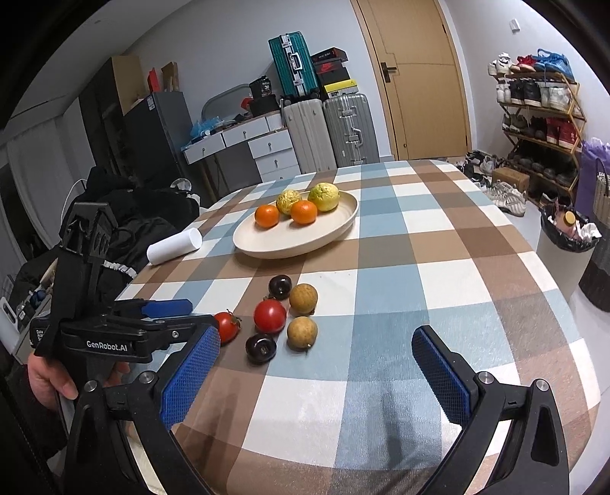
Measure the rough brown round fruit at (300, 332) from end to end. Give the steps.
Physical size ≈ 2.4 cm
Edges: (287, 332), (317, 332)
Apparent size = 317 - 287 = 30 px
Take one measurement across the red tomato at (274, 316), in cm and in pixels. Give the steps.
Physical size ≈ 2.9 cm
Edges: (253, 316), (286, 316)
Apparent size = 286 - 253 = 33 px
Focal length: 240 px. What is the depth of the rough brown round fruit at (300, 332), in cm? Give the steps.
Depth = focal length · physical size / apparent size = 240 · 2.4 / 30 = 19.2 cm
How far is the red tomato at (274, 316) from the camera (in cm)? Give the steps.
Depth = focal length · physical size / apparent size = 240 · 2.9 / 33 = 21.1 cm
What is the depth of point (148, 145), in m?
1.621
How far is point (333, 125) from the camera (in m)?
1.558
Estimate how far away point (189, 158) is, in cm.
171.9
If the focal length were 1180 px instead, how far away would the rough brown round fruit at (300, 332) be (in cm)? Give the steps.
Depth = focal length · physical size / apparent size = 1180 · 2.4 / 30 = 94.4 cm
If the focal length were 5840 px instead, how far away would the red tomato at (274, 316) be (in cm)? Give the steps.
Depth = focal length · physical size / apparent size = 5840 · 2.9 / 33 = 513.2 cm
